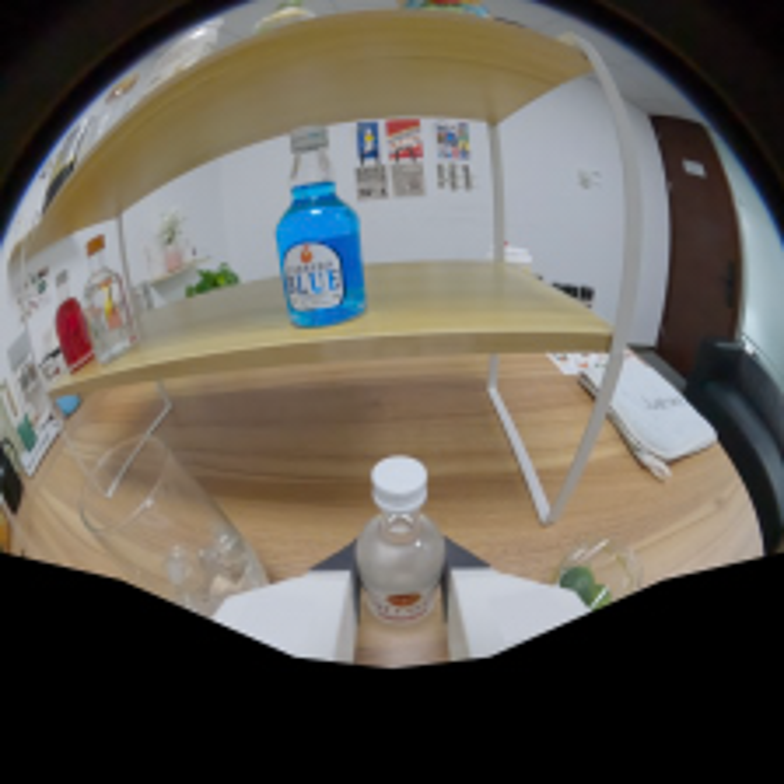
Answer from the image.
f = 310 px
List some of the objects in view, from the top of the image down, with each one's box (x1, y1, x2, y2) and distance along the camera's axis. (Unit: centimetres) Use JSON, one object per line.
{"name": "clear glass bottle", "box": [276, 126, 368, 329], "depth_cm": 11.4}
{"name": "green potted plant", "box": [186, 262, 242, 298], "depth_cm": 116.5}

